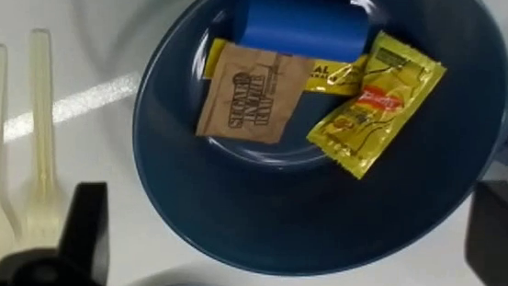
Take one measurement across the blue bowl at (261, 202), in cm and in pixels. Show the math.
Physical span ≈ 17.2 cm
Edge pixels: (153, 205), (489, 13)
Span in pixels = √((489 − 153)² + (205 − 13)²) = 387 px
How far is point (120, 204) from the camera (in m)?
0.410
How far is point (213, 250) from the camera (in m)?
0.343
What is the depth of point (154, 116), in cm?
33.6
